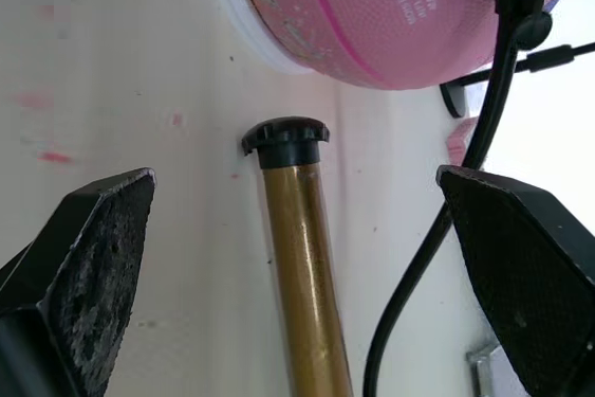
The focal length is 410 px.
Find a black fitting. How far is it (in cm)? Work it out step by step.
Location: (283, 141)
Endpoints: (242, 147), (328, 136)
Size in pixels = √((328 − 242)² + (147 − 136)²) = 87 px
Actual size ≈ 4.6 cm
Distance = focal length × actual size / size in pixels = 410 × 4.6 / 87 = 21.7 cm
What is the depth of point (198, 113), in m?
0.202
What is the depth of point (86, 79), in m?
0.155
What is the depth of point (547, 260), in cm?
6.4
